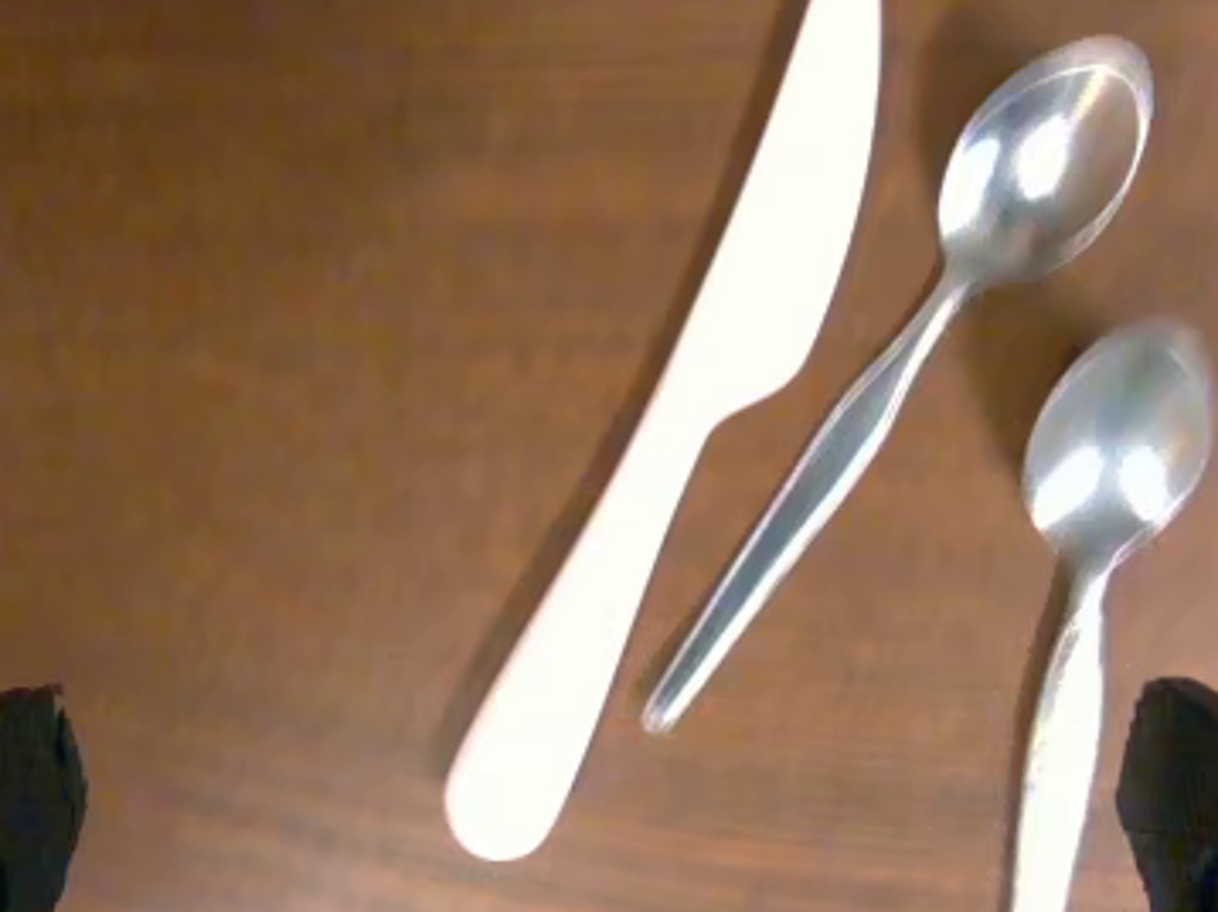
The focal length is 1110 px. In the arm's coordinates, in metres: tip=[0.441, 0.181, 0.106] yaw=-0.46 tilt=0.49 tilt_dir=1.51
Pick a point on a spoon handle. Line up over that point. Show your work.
Spoon handle: at (845, 447)
Going straight down, the gripper lands at: (728, 529)
Gap right in the image ≈ 0.021 m
Gap up in the image ≈ 0.016 m
Image right, in the arm's axes = (cos(yaw), sin(yaw)) = (cos(-0.46), sin(-0.46)) = (0.896, -0.444)
Image up, in the arm's axes = (-sin(yaw), cos(yaw)) = (0.444, 0.896)
Move = gap right × image right + gap up × image up = 0.021 × (0.896, -0.444) + 0.016 × (0.444, 0.896) = (0.026, 0.005) m
New position = tip + move = (0.441, 0.181) + (0.026, 0.005) = (0.467, 0.186) m
Distance to move = √(0.026² + 0.005²) = 0.026 m
Lined up before moving (within 0.02 m)? 0.026 ≥ 0.02, so no
